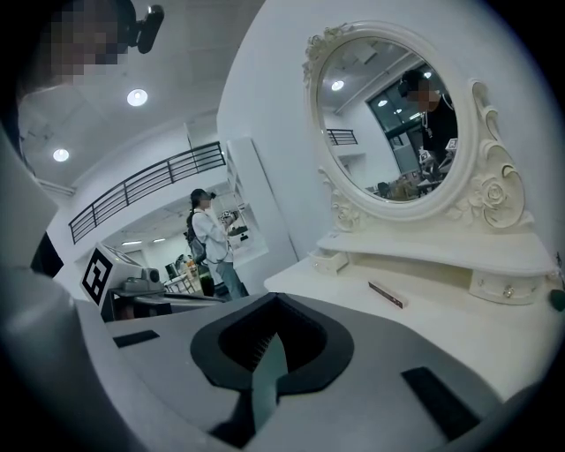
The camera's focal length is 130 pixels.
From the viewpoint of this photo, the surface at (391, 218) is 36.0 cm away.
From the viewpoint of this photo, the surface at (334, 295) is 37.4 cm away.
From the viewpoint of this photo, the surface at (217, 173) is 325.7 cm away.
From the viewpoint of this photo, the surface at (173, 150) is 289.4 cm away.
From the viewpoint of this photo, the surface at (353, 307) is 29.4 cm away.
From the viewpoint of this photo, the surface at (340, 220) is 58.5 cm away.
